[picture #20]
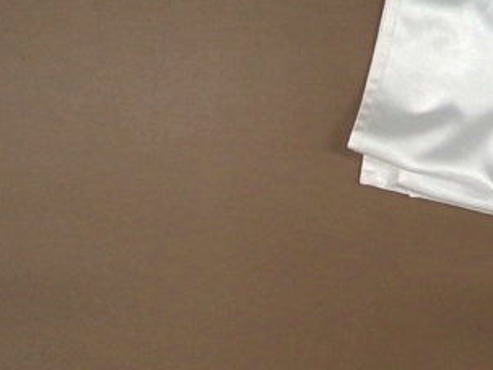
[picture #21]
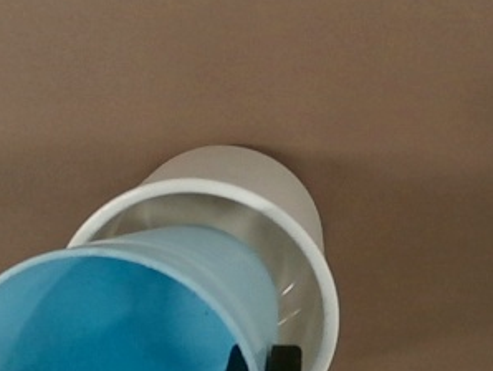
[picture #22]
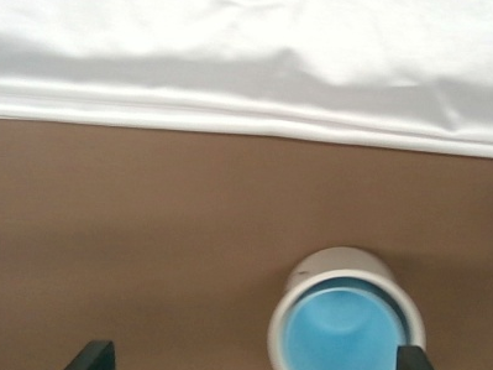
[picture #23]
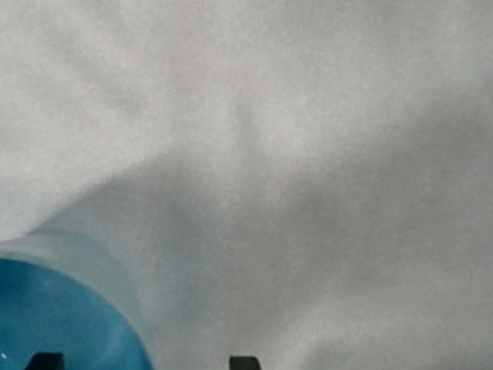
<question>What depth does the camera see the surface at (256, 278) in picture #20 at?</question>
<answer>58 cm.</answer>
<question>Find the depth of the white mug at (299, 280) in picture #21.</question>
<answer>23 cm.</answer>
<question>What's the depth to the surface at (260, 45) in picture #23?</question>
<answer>21 cm.</answer>
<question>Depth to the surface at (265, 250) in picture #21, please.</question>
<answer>24 cm.</answer>
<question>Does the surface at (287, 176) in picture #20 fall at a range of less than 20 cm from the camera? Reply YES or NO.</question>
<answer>NO.</answer>
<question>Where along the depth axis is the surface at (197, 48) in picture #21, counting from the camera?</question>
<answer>27 cm.</answer>
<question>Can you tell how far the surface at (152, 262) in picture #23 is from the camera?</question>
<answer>22 cm.</answer>
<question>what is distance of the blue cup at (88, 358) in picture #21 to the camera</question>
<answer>20 cm.</answer>
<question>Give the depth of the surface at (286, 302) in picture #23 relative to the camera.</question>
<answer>22 cm.</answer>
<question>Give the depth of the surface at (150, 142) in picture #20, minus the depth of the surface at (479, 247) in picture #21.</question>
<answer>31 cm.</answer>
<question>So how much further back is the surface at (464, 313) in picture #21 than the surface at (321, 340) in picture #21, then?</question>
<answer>8 cm.</answer>
